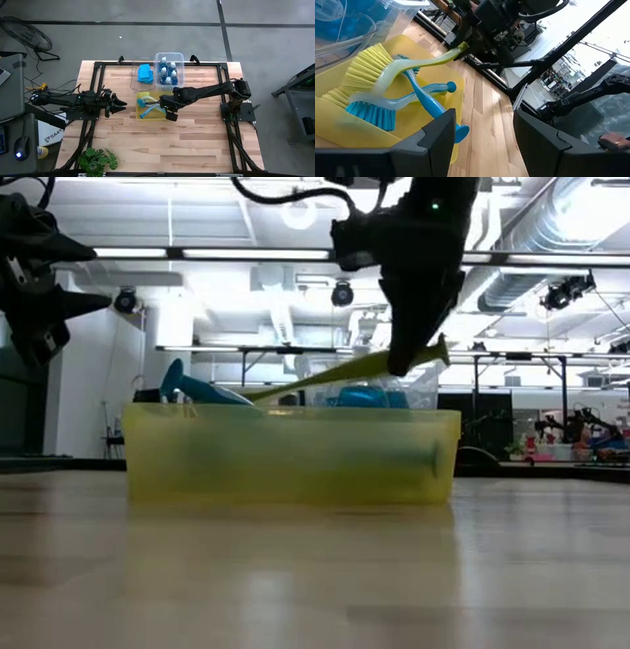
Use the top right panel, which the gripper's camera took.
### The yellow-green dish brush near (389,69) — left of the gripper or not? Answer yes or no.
yes

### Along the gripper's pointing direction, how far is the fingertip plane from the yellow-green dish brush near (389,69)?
108 millimeters or so.

